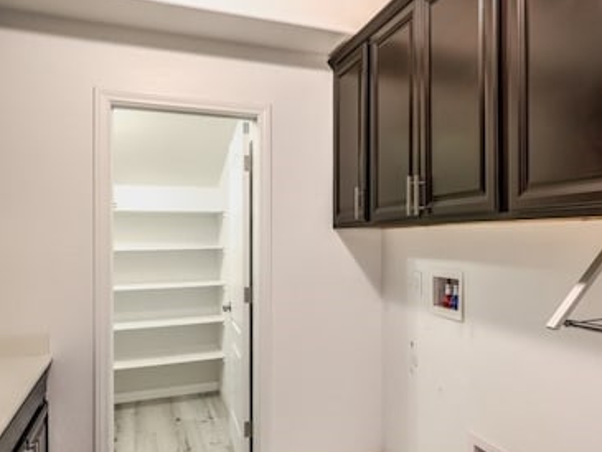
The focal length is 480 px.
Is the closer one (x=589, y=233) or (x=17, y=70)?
(x=589, y=233)

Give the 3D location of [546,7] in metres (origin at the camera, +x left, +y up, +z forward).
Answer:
(-0.65, 0.57, 1.27)

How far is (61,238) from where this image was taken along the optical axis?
2.30 metres

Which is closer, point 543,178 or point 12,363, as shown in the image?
point 543,178

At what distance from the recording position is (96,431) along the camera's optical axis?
228cm

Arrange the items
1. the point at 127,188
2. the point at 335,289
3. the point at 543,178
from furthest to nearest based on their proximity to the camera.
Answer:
the point at 127,188, the point at 335,289, the point at 543,178

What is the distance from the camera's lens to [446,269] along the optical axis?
225 centimetres

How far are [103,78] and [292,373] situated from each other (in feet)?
5.86

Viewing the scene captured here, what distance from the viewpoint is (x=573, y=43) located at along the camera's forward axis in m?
1.19

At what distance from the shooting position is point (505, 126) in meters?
1.39

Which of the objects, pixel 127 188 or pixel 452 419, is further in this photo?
pixel 127 188

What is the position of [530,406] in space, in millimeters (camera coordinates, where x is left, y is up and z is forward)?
(-875, -689, 1719)

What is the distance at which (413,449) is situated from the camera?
2.48 m

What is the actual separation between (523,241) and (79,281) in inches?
77.9

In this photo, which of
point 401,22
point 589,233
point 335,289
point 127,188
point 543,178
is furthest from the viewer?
point 127,188

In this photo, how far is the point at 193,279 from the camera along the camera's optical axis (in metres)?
4.43

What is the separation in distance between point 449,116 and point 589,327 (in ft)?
2.68

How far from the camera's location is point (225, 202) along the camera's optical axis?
4.13m

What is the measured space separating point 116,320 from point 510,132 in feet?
12.0

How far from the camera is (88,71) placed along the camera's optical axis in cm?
239

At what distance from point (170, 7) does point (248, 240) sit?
3.93 feet

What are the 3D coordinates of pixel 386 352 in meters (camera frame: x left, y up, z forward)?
(-0.52, -0.76, 2.79)

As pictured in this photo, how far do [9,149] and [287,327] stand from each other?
158cm
